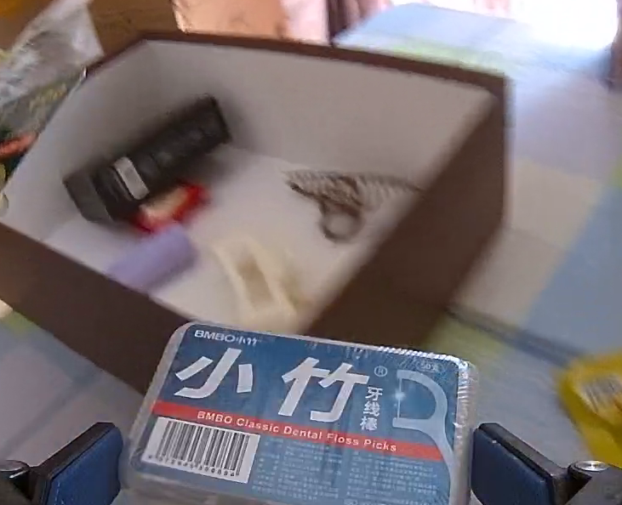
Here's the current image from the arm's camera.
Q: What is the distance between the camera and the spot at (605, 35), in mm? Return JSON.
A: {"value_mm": 646}
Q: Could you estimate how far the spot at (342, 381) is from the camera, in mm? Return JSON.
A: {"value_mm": 133}
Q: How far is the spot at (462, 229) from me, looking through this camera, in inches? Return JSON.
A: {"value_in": 14.3}
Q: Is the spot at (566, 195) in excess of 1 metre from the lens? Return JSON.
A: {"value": false}
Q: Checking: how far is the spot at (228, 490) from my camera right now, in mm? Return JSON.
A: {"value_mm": 116}
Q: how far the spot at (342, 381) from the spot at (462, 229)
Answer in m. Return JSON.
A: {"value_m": 0.248}
